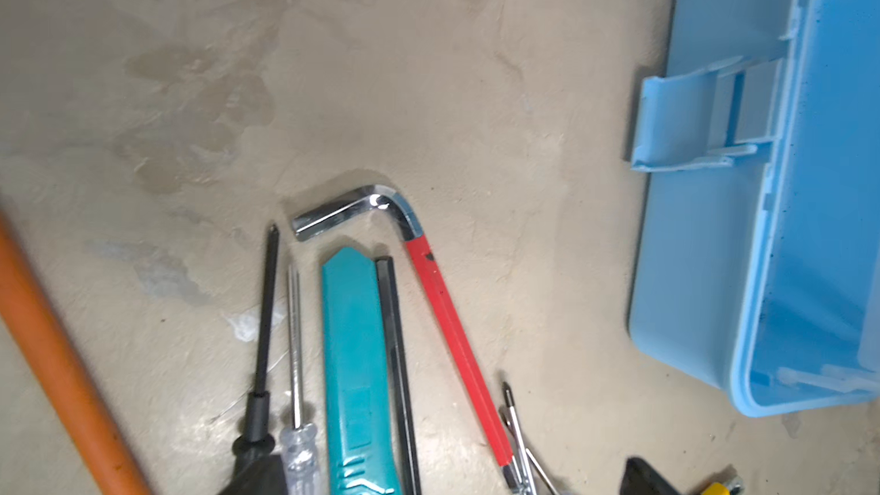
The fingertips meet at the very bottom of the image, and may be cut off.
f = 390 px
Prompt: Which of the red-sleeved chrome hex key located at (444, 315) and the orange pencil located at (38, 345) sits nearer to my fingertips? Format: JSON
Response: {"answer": "red-sleeved chrome hex key"}

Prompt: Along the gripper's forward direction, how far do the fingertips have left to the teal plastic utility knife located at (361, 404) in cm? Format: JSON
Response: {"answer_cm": 6.6}

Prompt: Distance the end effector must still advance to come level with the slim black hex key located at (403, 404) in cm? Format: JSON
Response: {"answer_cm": 7.6}

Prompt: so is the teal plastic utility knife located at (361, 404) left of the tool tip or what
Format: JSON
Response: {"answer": true}

